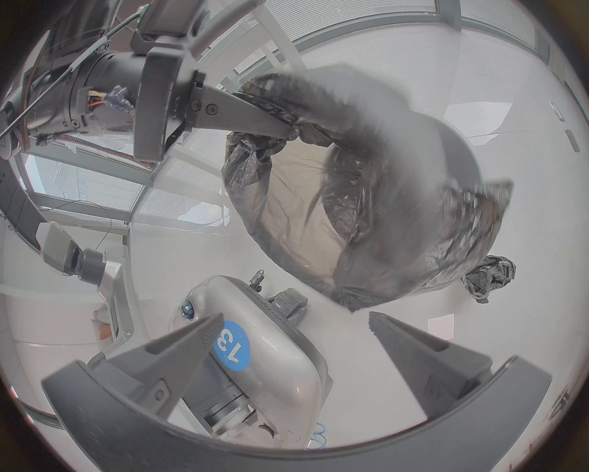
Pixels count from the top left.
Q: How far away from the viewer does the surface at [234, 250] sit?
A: 61.4cm
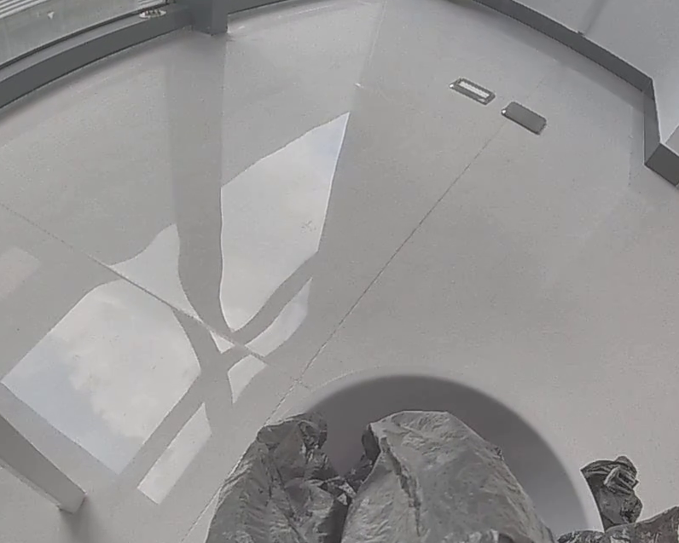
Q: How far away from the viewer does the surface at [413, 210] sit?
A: 81.1cm
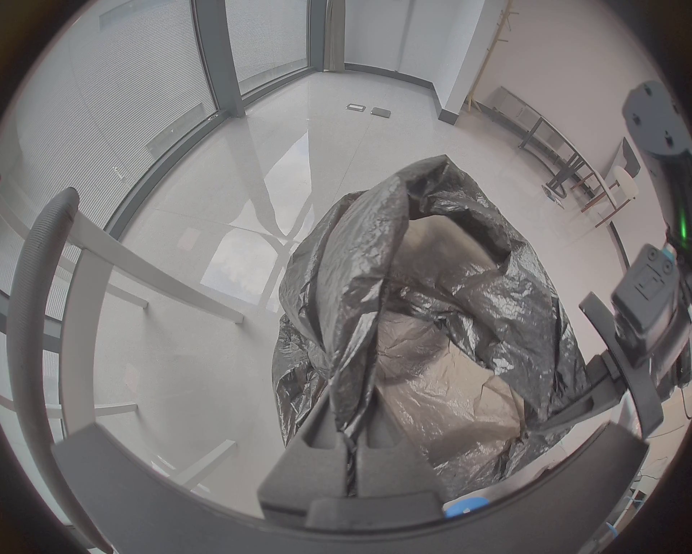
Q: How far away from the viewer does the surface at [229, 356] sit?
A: 41.2cm
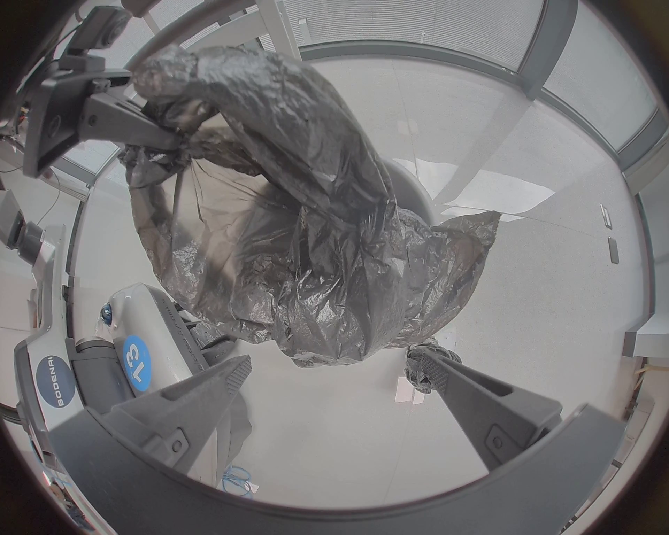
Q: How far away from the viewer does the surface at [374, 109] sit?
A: 48.7cm
